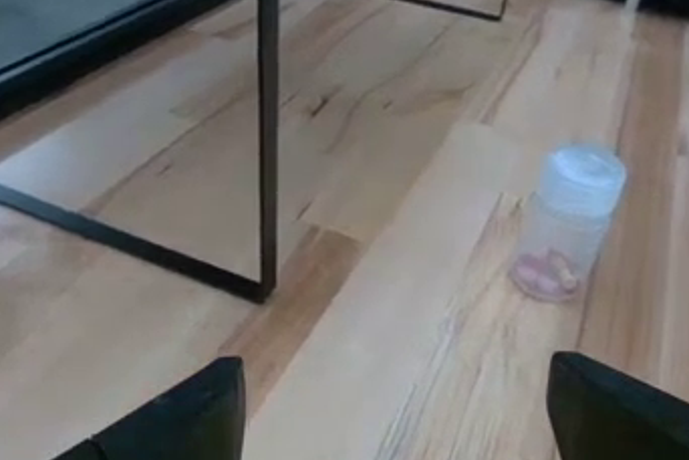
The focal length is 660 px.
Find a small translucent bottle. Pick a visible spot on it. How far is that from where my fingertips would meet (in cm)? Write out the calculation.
Where the fingertips would meet: at (396, 386), depth ~ 11.0 cm
Small translucent bottle: at (583, 172), depth ~ 25.8 cm
Ahead = object depth - fingertip depth = 25.8 - 11.0 = 14.8 cm
Right of the fingertips ~ 8.8 cm
Down from the fingertips ~ -5.8 cm
Distance = sqrt(ahead**2 + right**2 + down**2) = sqrt(14.8**2 + 8.8**2 + (-5.8)**2) = 18.2 cm
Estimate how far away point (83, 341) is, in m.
0.249
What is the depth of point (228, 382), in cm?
9.4
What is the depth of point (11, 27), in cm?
252.3
